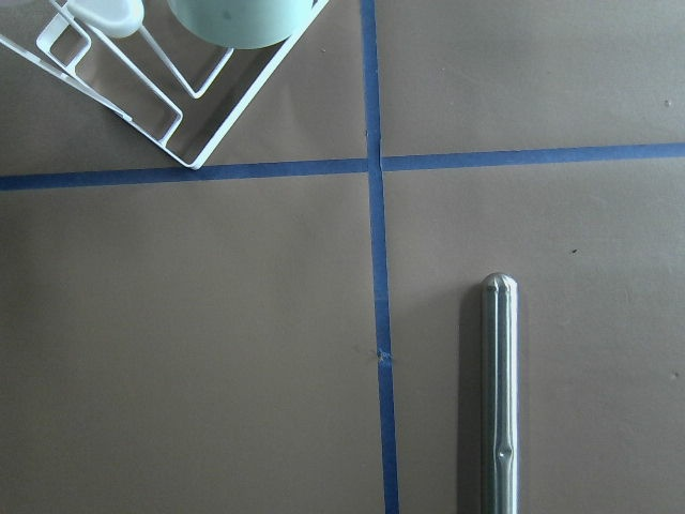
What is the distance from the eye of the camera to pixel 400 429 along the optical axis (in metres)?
0.348

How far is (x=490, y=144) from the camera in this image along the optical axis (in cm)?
34.3

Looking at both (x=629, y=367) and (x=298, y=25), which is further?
(x=629, y=367)

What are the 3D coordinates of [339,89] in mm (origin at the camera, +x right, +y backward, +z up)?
(-2, -339, 116)

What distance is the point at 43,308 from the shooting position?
1.115ft

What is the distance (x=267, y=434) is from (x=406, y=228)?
6.78 inches

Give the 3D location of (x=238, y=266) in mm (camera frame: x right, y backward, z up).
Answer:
(-72, -342, -4)

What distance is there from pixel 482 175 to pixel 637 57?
0.135 m

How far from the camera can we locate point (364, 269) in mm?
344

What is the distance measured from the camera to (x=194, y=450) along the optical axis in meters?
0.345

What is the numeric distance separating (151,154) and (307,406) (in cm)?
20.3

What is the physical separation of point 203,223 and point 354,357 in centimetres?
13.9

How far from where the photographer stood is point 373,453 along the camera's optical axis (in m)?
0.348

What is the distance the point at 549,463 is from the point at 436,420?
0.087m

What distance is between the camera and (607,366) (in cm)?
35.0

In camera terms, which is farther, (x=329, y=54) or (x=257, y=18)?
(x=329, y=54)

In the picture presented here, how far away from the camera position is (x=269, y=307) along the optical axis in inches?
13.53

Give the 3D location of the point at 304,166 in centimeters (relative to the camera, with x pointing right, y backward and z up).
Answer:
(-2.6, -34.1, 6.4)

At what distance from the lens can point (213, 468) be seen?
0.346 meters

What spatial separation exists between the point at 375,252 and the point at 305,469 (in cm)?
15.9
